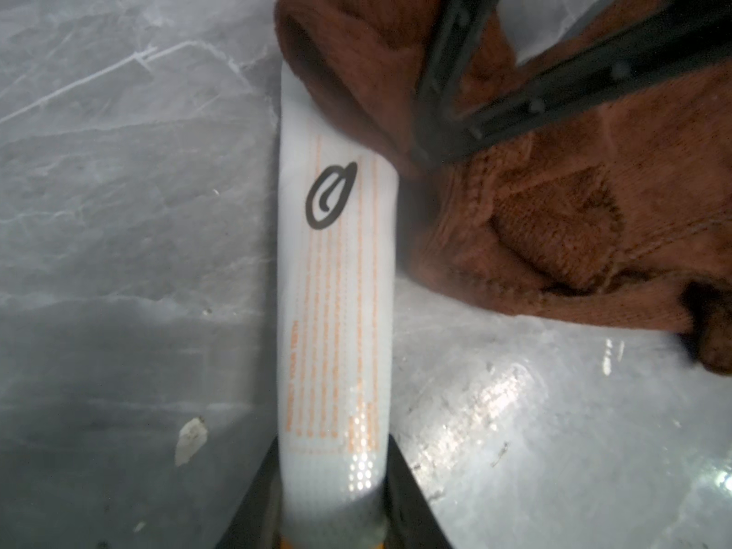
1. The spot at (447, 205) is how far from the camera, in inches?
Estimated at 3.7 inches.
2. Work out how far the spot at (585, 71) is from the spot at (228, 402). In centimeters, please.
Around 12.1 centimeters, point to point.
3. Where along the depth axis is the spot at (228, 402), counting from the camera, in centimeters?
Looks like 9.5 centimeters.
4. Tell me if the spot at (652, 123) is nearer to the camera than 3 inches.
No.
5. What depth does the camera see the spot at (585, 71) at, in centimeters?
The camera is 6.5 centimeters from the spot at (585, 71).
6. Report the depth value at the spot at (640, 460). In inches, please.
4.5 inches from the camera.
